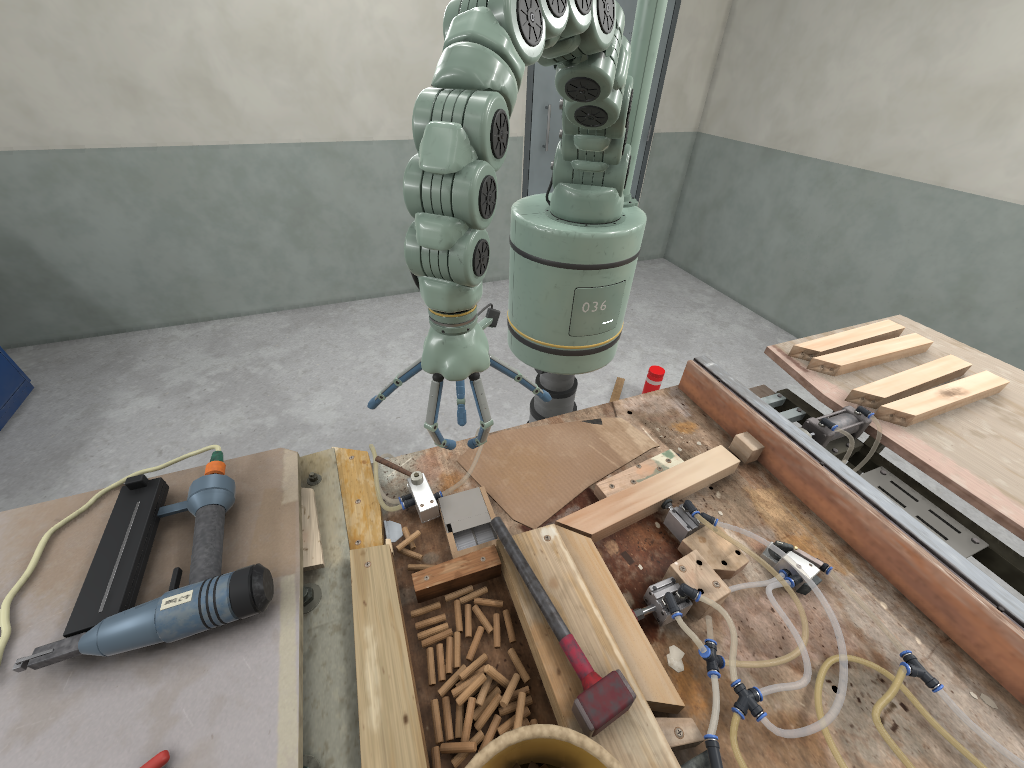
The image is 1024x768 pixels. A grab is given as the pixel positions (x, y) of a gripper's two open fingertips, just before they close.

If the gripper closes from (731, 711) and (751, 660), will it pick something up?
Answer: No

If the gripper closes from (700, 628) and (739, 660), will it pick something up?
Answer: No

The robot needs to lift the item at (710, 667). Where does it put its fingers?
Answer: [[691, 670], [725, 651]]

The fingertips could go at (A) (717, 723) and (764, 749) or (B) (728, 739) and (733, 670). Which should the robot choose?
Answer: B

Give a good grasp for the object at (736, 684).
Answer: [[738, 739], [739, 673]]

